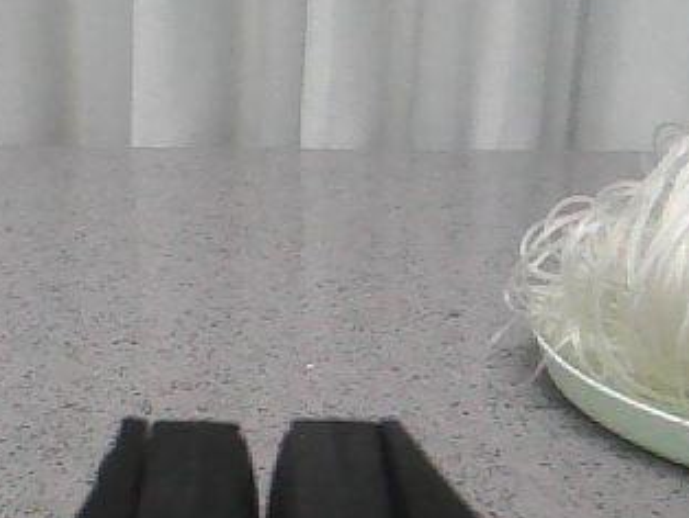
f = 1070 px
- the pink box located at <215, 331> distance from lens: not in this picture
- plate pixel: <661, 426>
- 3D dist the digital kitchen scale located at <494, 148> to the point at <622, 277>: not visible
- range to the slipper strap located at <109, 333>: not in the image
